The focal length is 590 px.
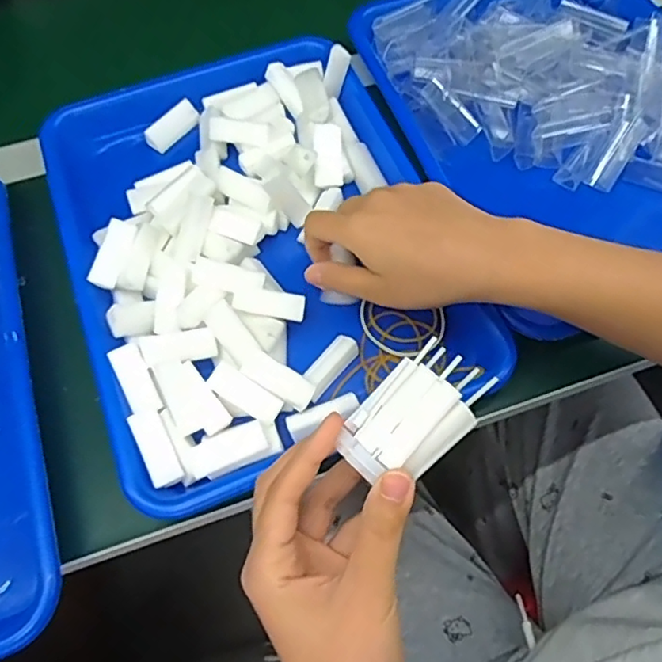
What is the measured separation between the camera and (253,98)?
470 millimetres

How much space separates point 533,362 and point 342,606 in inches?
8.63

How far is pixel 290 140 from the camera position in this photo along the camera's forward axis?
1.476 ft

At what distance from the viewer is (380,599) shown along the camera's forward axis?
251 mm

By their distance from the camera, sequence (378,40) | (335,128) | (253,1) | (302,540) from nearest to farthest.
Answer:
(302,540) < (335,128) < (378,40) < (253,1)

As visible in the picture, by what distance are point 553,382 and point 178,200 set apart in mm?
288

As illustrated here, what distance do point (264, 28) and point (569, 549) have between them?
2.669 ft

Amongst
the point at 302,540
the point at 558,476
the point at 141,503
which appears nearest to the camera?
the point at 302,540

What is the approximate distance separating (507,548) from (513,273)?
453 millimetres

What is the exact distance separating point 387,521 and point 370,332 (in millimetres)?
166

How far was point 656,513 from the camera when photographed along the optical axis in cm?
50.1

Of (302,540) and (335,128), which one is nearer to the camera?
(302,540)

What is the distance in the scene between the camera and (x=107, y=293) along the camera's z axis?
1.282 ft

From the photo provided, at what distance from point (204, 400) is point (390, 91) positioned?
27.6cm

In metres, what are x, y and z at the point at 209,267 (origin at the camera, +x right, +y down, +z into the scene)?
(-0.079, -0.042, 0.383)

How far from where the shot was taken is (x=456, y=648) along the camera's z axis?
0.456 meters

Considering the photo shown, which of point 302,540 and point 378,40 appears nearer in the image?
point 302,540

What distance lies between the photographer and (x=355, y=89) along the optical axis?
46.2 cm

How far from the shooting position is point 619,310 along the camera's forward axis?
312 millimetres

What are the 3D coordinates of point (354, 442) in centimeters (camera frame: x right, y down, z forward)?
(1.0, 4.9, 26.0)

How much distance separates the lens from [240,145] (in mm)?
444

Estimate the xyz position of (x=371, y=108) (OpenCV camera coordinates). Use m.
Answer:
(0.031, -0.171, 0.451)
